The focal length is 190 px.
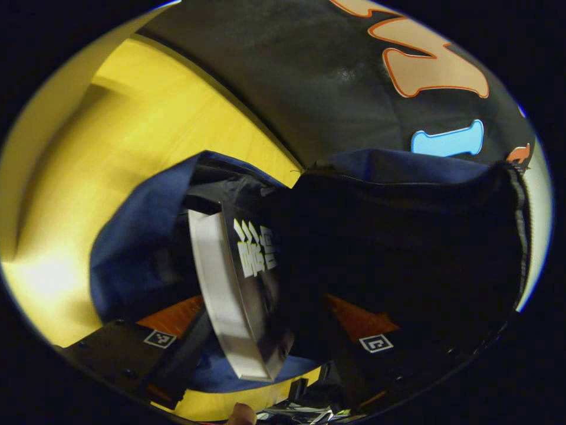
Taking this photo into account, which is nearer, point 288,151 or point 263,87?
point 263,87

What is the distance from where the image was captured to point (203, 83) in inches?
11.28

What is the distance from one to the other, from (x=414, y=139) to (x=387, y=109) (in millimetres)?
118

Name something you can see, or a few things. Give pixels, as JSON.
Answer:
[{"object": "yellow desk", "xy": [88, 195]}]

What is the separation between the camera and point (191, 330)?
7.2 centimetres

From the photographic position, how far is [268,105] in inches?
13.28

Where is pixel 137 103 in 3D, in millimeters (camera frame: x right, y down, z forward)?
(-221, -196, 178)

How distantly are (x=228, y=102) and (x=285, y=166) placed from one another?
0.237 metres

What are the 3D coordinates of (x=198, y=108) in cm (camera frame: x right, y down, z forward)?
(-15.6, -22.5, 28.0)

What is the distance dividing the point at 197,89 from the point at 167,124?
0.132 metres

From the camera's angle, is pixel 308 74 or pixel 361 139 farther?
pixel 361 139

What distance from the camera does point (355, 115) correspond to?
0.313 metres

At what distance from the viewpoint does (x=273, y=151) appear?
17.68 inches

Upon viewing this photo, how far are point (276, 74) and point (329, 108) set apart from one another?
12.7 centimetres

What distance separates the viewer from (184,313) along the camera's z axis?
0.292ft

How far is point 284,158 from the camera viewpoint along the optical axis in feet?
1.581

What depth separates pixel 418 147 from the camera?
1.120ft

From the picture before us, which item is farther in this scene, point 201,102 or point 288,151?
point 288,151
